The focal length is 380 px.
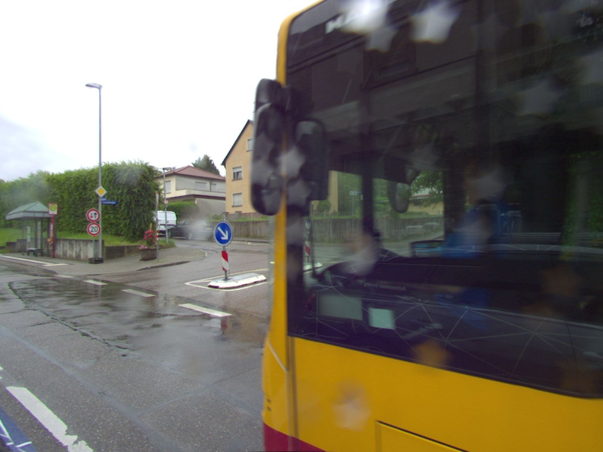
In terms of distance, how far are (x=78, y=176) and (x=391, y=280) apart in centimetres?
2164

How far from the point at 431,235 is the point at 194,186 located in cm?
3420

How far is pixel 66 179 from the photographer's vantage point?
24318 mm

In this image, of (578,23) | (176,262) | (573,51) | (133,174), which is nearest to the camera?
(578,23)

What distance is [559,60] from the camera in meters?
1.19

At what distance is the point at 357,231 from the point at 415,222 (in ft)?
15.1

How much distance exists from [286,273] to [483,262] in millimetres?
6299

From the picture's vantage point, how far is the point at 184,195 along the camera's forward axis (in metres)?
45.9

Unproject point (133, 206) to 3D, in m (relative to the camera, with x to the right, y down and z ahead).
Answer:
(-8.66, -0.96, 19.15)

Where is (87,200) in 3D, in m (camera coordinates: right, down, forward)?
(-13.24, -1.57, 22.92)

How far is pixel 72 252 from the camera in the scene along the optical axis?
18916 mm

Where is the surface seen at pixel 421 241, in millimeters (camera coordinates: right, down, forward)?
(6955, 865, 21909)

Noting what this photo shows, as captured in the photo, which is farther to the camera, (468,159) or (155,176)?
(155,176)

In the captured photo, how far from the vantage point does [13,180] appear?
1242 inches

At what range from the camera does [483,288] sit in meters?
8.00

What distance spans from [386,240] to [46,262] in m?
18.2

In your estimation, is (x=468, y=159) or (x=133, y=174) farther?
(x=133, y=174)

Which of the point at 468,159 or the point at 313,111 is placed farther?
the point at 468,159

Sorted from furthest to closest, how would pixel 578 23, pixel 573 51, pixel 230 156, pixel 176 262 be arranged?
pixel 230 156, pixel 176 262, pixel 573 51, pixel 578 23

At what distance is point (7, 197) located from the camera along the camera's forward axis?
109 ft

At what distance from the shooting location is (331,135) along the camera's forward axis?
1821 millimetres

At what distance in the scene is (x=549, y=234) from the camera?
4.62ft

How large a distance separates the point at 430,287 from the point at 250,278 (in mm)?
4458
